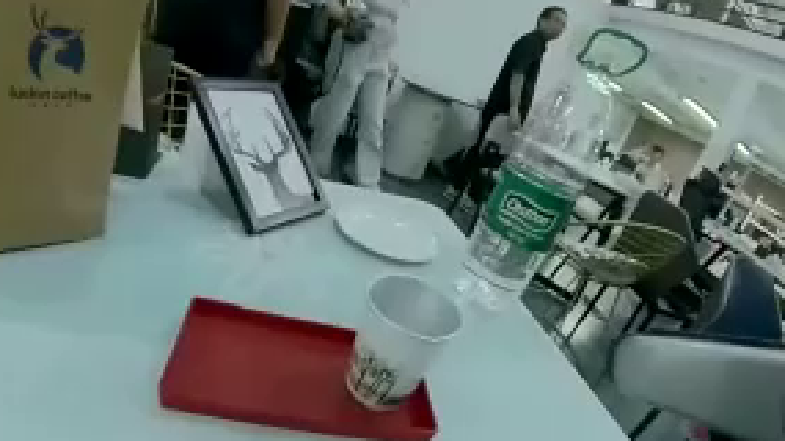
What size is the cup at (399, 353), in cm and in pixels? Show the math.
Real size ≈ 9.9 cm
Edge pixels: (382, 405), (424, 280)
Size in pixels = √((424 - 382)² + (405 - 280)²) = 132 px
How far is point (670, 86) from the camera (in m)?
3.73
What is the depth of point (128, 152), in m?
0.48
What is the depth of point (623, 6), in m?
3.91
